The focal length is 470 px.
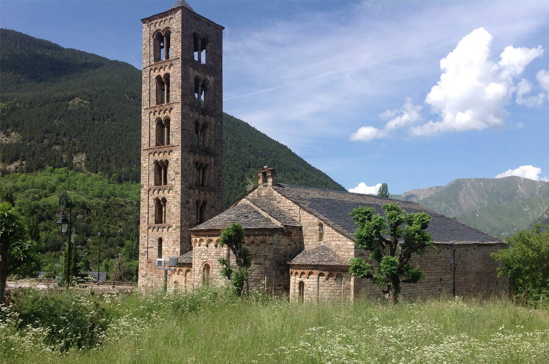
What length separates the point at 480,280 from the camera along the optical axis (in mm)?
28859

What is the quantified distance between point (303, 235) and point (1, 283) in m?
14.5

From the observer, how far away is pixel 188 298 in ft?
47.3

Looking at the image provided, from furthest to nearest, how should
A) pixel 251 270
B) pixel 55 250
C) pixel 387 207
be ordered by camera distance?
pixel 55 250 → pixel 251 270 → pixel 387 207

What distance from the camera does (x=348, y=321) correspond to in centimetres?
1171

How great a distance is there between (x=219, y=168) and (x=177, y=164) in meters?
3.68

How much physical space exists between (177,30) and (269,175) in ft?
38.7

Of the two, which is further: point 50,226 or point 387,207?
point 50,226

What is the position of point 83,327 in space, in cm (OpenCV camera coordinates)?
(-422, 320, 1036)

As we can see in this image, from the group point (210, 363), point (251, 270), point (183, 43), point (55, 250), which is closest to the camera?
point (210, 363)

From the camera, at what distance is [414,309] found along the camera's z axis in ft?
46.7

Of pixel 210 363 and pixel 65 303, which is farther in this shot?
pixel 65 303

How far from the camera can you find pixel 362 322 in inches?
459

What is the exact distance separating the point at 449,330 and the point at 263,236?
11.6 metres

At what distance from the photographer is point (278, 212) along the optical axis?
77.2 ft

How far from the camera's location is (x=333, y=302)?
1728cm

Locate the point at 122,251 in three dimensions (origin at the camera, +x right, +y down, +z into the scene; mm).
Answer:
(-20715, 9461, 64188)

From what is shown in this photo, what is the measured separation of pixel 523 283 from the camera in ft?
89.4

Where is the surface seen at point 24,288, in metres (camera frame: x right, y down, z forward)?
(-6.71, 2.85, 12.58)

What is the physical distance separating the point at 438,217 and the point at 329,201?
10.8 metres

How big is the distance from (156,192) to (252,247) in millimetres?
10674

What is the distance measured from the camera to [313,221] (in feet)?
74.3
